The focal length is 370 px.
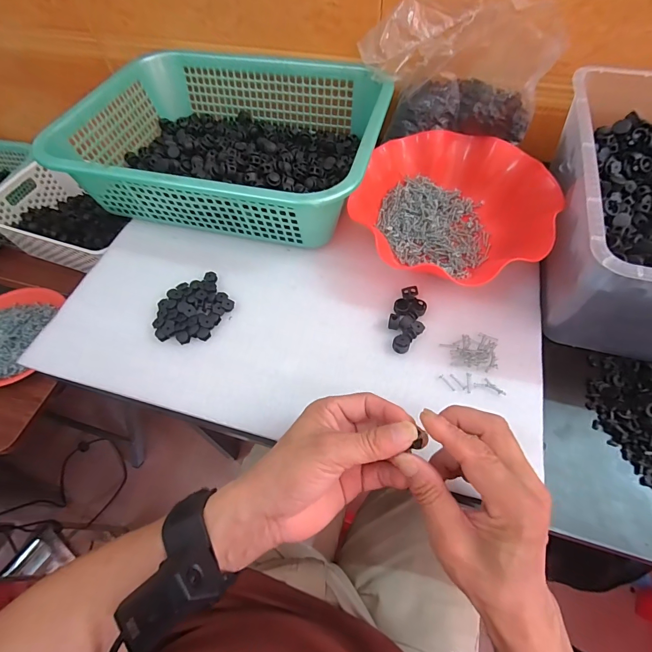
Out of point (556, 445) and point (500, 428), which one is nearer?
point (500, 428)

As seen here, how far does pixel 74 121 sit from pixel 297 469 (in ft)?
1.70

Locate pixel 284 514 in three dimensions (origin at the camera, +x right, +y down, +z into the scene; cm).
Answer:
(-2.8, 12.8, 24.8)

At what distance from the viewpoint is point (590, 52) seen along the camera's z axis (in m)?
0.43

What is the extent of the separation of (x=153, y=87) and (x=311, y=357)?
1.653 ft

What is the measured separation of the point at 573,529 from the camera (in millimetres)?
301

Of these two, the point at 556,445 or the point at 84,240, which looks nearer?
the point at 556,445

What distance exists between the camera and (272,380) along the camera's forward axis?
0.37m

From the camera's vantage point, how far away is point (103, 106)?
0.50 m

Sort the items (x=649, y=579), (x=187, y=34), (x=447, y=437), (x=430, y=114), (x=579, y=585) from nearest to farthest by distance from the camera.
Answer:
1. (x=447, y=437)
2. (x=430, y=114)
3. (x=187, y=34)
4. (x=579, y=585)
5. (x=649, y=579)

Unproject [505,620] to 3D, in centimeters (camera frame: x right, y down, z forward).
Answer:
(11.1, 18.3, 22.6)

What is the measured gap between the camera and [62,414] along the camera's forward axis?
40.08 inches

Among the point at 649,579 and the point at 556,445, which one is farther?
the point at 649,579

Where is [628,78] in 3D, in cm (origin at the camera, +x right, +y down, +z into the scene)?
(32.4, -26.5, 39.2)

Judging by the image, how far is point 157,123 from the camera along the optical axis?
1.908ft

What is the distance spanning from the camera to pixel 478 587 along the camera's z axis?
0.23 m

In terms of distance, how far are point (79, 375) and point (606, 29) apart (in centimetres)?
68.8

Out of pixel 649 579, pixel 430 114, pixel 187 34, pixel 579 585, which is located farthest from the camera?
pixel 649 579

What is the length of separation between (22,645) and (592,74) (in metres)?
0.71

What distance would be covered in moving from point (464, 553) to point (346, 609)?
215 millimetres

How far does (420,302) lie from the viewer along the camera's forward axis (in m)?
0.40

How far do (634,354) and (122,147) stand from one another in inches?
27.07

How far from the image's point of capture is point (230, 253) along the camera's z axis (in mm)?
458
